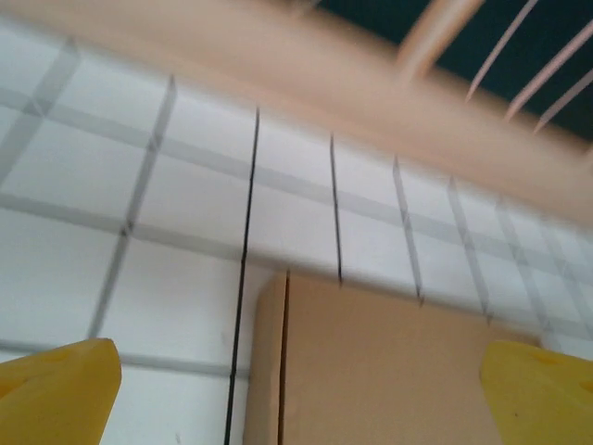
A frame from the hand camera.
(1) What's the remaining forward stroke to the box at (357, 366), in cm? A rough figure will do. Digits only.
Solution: 12
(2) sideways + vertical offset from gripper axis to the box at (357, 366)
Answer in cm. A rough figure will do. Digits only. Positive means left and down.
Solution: [-4, 14]
